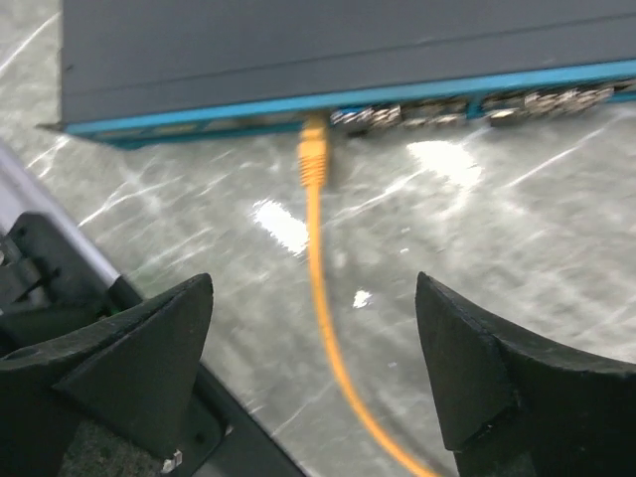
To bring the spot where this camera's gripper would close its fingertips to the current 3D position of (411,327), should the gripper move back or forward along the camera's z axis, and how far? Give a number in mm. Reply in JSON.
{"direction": "forward", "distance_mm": 52}

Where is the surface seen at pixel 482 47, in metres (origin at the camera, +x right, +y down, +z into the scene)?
(0.062, -0.074, 0.152)

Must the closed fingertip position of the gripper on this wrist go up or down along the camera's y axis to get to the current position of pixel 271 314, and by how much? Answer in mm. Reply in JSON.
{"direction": "down", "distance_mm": 26}

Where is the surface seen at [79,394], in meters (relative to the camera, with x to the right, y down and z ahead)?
(-0.046, 0.029, 0.072)

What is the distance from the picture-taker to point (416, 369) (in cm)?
20.1

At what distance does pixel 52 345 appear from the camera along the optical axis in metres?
0.08

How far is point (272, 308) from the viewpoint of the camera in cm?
22.2

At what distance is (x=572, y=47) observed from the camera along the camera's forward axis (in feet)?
0.47

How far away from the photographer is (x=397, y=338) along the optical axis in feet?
0.67

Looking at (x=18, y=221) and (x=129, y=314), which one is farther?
(x=18, y=221)

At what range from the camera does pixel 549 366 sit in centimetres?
6.5

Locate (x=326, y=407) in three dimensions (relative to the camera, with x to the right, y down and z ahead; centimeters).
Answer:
(0.0, 9.4, 21.4)

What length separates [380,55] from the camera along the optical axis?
16.4cm

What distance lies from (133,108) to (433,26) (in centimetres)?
14.9

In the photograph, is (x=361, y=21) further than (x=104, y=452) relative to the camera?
Yes

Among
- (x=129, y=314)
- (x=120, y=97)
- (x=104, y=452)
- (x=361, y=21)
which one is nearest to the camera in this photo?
(x=104, y=452)

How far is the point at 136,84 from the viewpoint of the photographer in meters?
0.20

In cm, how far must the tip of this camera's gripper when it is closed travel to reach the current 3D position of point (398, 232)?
7.3

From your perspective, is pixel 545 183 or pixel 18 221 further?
pixel 18 221

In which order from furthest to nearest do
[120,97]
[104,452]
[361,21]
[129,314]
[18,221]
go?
[18,221] → [120,97] → [361,21] → [129,314] → [104,452]

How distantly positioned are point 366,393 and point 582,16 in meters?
0.19

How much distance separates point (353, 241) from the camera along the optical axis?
0.689ft

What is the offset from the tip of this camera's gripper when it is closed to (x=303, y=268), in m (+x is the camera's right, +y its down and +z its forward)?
(-0.007, -0.001, 0.068)

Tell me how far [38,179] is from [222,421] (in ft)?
0.68

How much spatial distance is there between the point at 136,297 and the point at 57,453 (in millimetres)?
191

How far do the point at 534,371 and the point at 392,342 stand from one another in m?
0.14

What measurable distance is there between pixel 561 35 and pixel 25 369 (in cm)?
18.7
